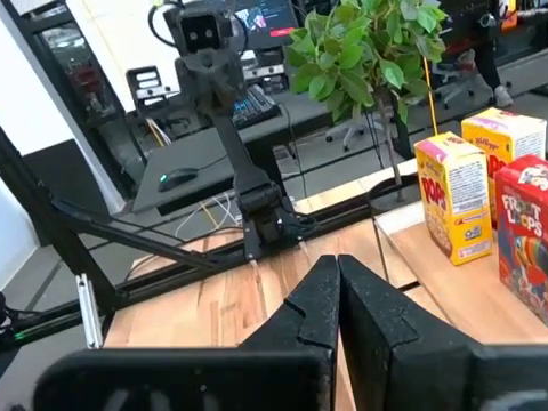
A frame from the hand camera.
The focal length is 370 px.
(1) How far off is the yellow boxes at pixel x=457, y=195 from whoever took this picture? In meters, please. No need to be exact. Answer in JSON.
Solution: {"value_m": 0.34}
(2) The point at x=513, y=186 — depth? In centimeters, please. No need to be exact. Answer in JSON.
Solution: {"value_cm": 27}
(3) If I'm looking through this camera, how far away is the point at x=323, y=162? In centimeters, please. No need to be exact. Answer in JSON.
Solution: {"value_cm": 329}
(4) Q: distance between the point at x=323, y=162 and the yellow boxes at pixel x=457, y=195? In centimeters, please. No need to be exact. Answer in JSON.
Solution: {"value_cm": 299}
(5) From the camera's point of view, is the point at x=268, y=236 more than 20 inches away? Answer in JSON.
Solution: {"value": true}
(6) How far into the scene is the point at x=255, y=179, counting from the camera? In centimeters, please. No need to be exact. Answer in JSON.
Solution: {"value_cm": 74}
